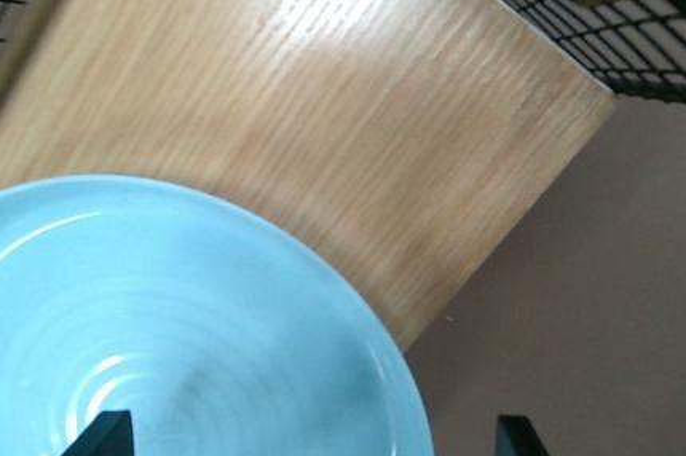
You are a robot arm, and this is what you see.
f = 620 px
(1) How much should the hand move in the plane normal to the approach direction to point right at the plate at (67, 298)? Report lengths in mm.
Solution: In the tool frame, pointing the fingers straight at the plate at (67, 298) calls for a shift of 82 mm to the left and 26 mm up.
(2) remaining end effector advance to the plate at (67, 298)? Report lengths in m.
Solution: It's 0.036 m.
